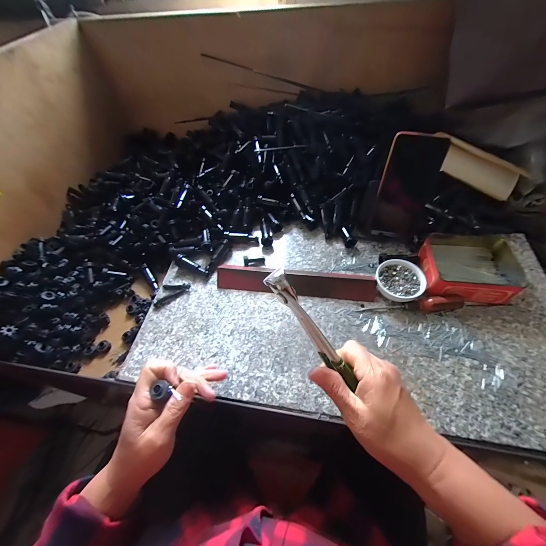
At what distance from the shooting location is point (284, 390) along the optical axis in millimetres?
351

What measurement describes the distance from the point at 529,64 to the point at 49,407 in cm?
159.8

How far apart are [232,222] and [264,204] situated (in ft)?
0.253

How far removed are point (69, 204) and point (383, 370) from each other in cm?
65.5

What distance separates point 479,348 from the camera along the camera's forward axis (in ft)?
1.203

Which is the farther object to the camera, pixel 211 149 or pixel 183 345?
pixel 211 149

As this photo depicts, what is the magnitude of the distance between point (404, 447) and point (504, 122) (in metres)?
0.620

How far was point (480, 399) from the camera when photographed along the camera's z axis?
33.1cm

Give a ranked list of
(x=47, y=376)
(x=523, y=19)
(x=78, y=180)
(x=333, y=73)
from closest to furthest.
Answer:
(x=523, y=19)
(x=333, y=73)
(x=78, y=180)
(x=47, y=376)

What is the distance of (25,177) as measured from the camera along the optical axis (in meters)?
0.470

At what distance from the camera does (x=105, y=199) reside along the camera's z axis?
21.86 inches

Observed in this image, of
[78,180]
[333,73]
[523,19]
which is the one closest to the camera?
[523,19]

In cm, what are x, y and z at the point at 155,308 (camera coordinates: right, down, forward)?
(-19.9, 6.0, 44.0)

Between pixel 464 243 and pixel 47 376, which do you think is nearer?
pixel 464 243

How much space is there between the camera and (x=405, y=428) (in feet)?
0.716

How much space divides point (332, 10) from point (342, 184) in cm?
30.7

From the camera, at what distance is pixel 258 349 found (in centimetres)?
38.5

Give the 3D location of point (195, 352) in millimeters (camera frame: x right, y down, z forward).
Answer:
(-115, 119, 388)

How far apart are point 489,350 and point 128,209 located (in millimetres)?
667

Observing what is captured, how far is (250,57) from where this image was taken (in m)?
0.553

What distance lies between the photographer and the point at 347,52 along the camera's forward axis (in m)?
0.518

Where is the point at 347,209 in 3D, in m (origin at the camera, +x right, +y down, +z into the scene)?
(0.147, -0.125, 0.513)

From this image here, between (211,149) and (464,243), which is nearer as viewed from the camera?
(464,243)
